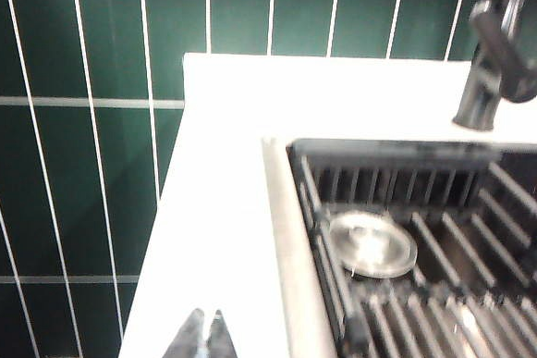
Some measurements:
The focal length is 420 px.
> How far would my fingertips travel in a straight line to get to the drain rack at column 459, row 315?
~0.31 m
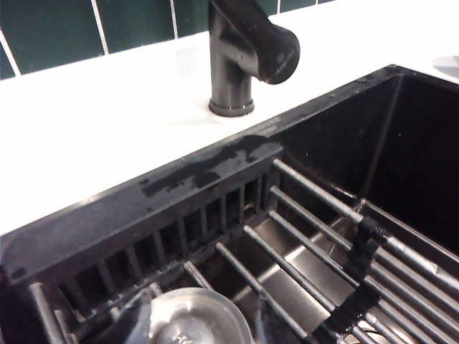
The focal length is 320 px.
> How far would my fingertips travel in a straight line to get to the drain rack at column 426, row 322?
~0.19 m
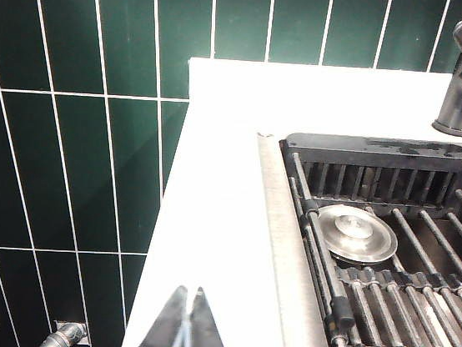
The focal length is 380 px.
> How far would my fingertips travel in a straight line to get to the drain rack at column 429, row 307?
~0.31 m
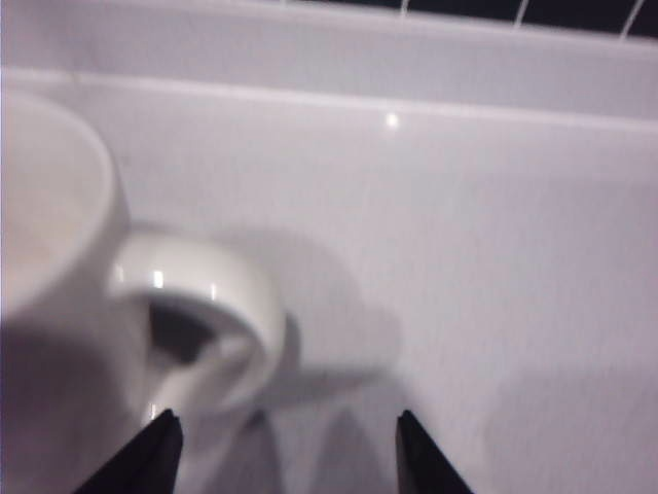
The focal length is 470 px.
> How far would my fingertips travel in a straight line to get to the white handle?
~0.04 m
